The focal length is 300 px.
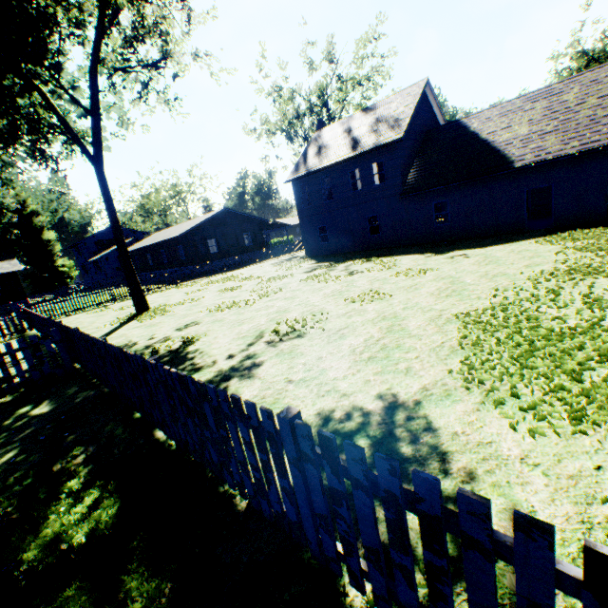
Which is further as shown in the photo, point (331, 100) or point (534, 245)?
point (331, 100)

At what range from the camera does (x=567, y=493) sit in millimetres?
2469

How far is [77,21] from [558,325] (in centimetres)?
1911

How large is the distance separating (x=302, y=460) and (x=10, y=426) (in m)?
6.77

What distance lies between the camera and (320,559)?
2264 millimetres

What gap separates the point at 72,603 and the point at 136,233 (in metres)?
67.1

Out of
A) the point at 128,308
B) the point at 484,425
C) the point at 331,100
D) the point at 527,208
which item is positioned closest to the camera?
the point at 484,425

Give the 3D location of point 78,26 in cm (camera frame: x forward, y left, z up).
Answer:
(1221, 906, 1116)

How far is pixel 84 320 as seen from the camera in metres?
17.3

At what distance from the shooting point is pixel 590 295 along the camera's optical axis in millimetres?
6297

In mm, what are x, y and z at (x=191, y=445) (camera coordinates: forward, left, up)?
(3605, 1335, -1673)

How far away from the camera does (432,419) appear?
3633 mm

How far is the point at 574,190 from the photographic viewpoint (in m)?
15.2

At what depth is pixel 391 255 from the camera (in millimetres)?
18297

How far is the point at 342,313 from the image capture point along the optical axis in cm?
855

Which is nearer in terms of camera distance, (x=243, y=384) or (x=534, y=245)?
(x=243, y=384)

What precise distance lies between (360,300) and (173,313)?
8.98m

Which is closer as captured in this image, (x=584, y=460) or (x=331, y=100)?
(x=584, y=460)

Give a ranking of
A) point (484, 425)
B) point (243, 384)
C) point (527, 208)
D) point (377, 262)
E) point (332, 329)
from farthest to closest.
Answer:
point (527, 208), point (377, 262), point (332, 329), point (243, 384), point (484, 425)

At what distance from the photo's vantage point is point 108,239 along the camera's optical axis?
5628 cm

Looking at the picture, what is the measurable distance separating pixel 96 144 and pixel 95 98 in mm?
1828

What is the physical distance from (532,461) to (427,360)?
89.6 inches

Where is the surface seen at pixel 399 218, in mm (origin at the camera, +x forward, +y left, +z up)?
(21578, -6777, 6103)
